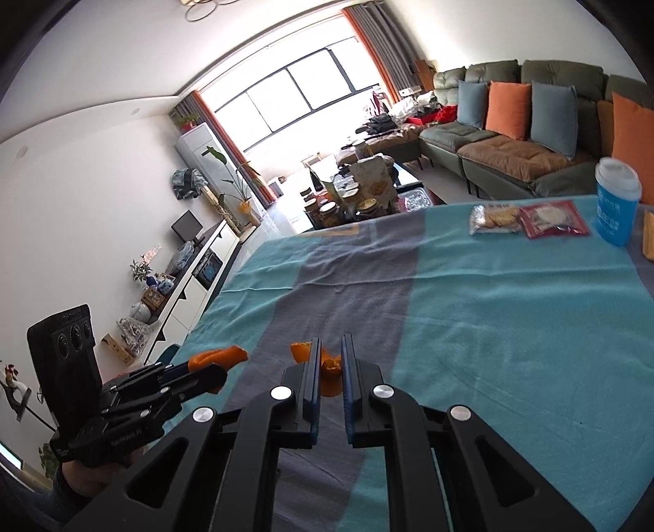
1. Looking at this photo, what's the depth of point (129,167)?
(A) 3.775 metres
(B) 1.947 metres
(B)
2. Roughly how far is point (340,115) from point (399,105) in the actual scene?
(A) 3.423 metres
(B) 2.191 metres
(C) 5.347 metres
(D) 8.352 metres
(B)
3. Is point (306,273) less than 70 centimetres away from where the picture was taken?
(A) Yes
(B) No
(A)
